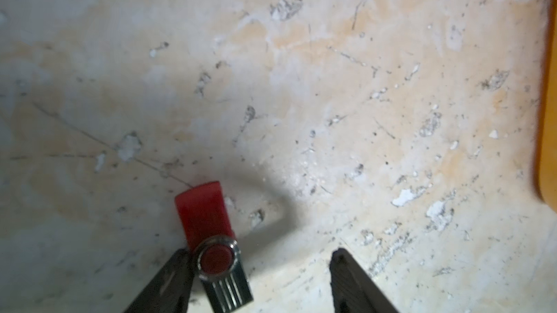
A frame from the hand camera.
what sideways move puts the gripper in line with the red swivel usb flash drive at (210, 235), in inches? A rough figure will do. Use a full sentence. The arm's lateral step to align the jaws with the red swivel usb flash drive at (210, 235) is 1 in to the left.
